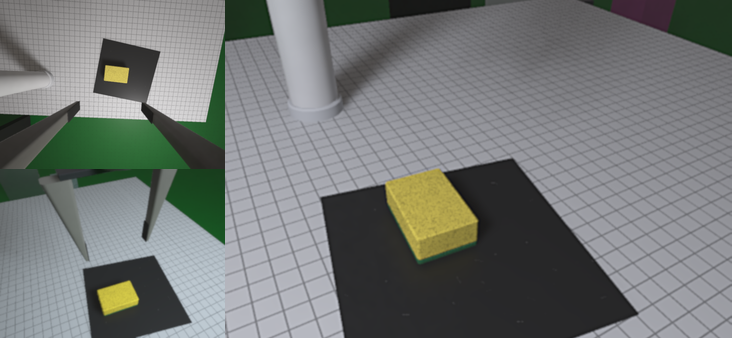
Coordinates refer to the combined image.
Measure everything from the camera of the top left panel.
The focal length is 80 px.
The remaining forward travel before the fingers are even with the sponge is 26 centimetres.
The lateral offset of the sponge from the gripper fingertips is 2 centimetres right.
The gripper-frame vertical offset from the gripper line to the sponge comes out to 5 centimetres up.
